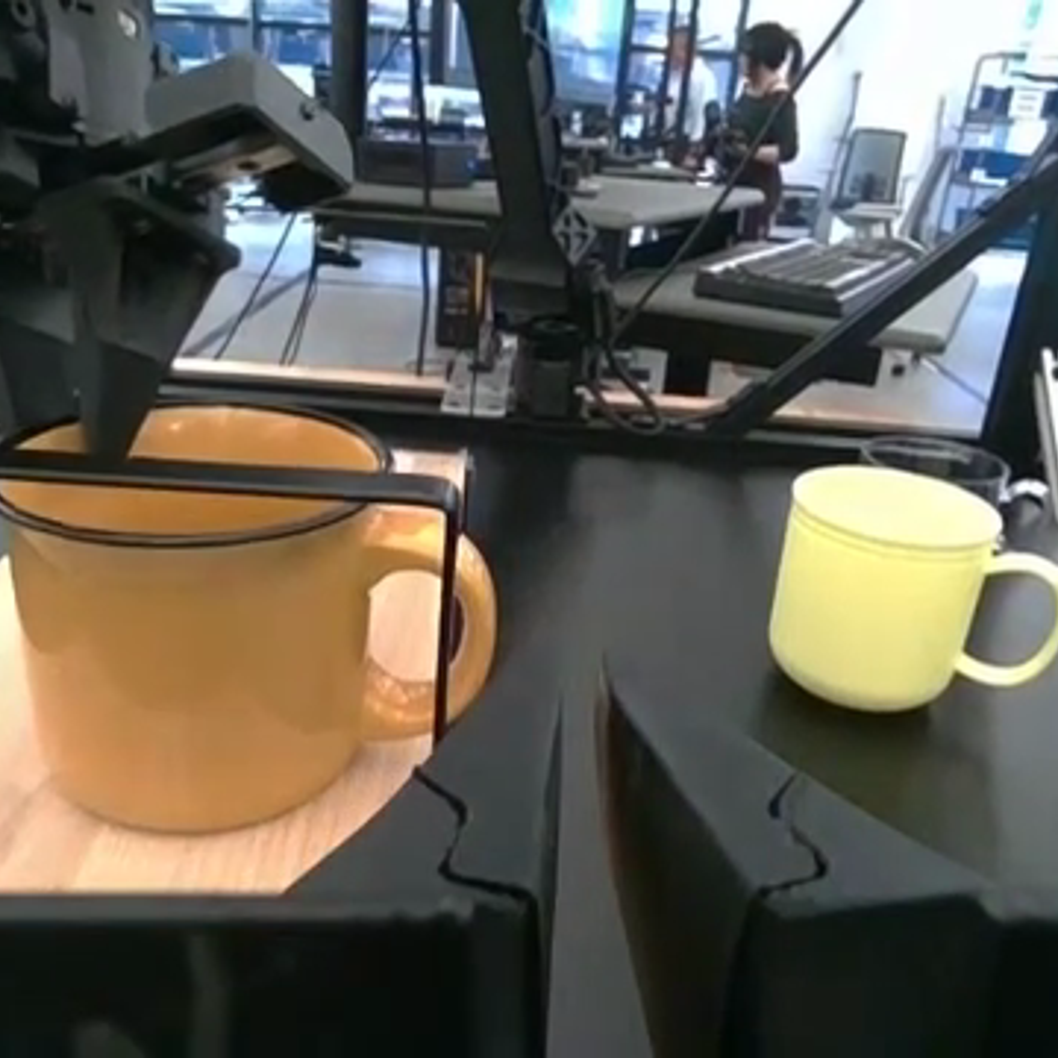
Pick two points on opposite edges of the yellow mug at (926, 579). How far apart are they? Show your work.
Real size ~ 10.3 cm
Edge pixels: (904, 708), (944, 482)
Size in the image = sqrt((944 - 904)**2 + (708 - 482)**2) = 230 px
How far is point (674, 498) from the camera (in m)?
0.660
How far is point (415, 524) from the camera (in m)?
0.280
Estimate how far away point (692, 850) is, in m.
0.071
